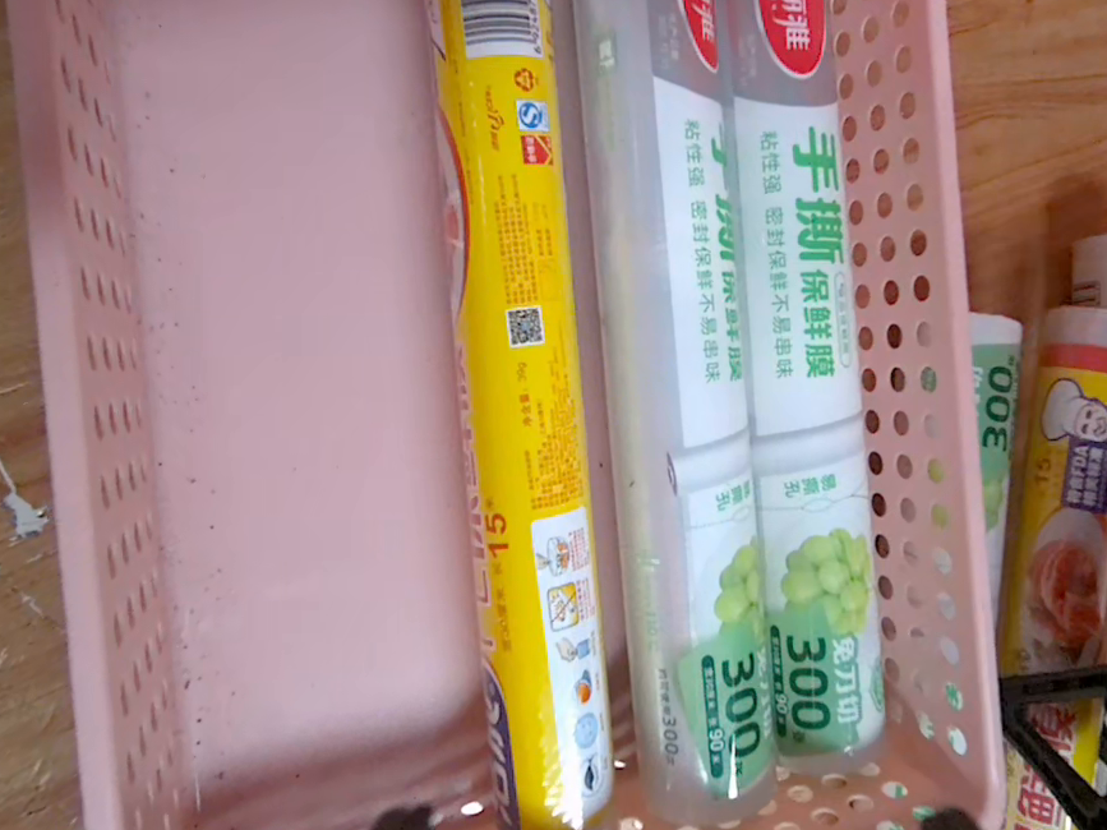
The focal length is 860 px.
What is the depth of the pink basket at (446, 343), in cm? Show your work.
Real size ≈ 25.2 cm
Edges: (45, 378), (964, 300)
Size in the image = sqrt((964 - 45)^2 + (378 - 300)^2) = 922 px
Distance from the camera = focal length * real size / size in the image = 860 * 25.2 / 922 = 23.5 cm
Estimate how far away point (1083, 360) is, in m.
0.376
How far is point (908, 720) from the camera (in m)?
0.317
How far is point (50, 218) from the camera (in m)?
0.179
